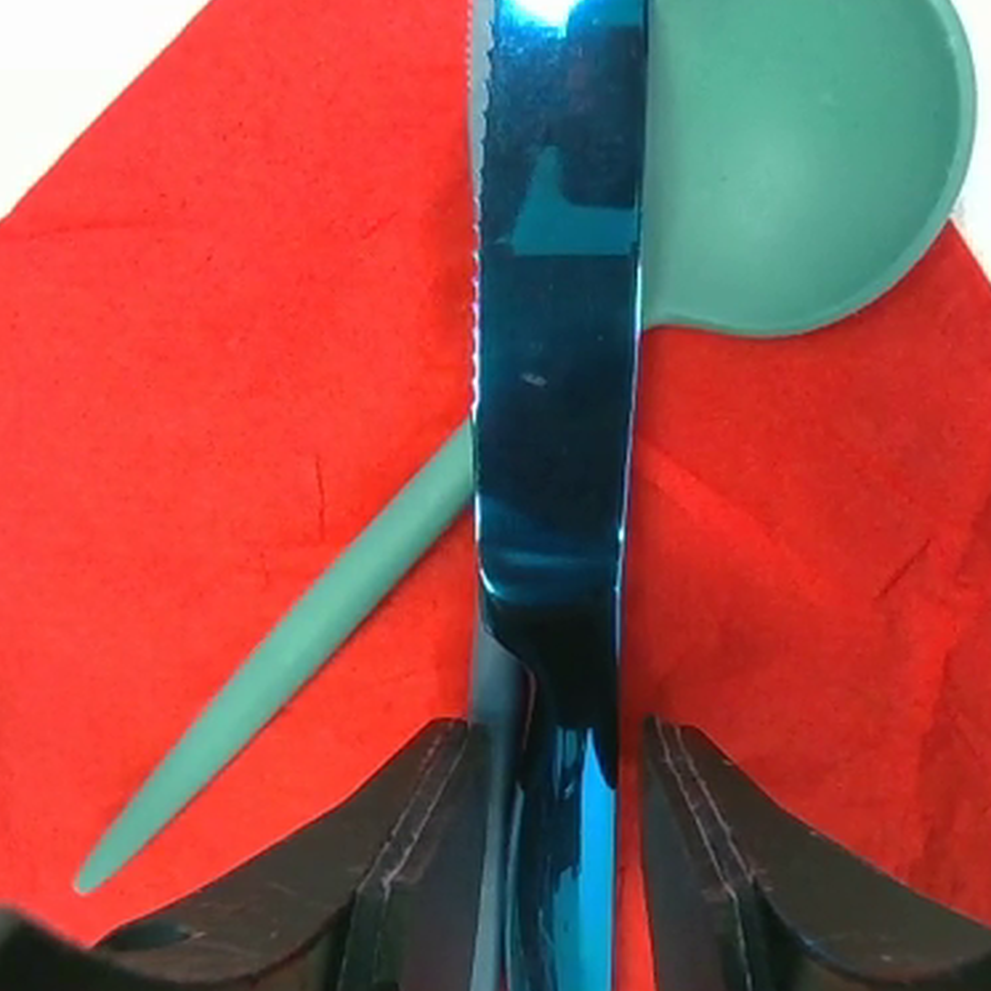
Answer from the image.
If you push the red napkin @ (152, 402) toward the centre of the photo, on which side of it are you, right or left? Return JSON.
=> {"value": "left"}
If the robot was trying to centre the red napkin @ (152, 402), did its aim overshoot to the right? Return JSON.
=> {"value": "yes"}
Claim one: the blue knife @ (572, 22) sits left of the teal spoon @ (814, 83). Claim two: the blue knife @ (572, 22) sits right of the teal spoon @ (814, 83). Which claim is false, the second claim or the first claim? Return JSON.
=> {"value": "the second claim"}
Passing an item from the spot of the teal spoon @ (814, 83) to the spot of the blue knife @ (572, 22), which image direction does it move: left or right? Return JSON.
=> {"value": "left"}
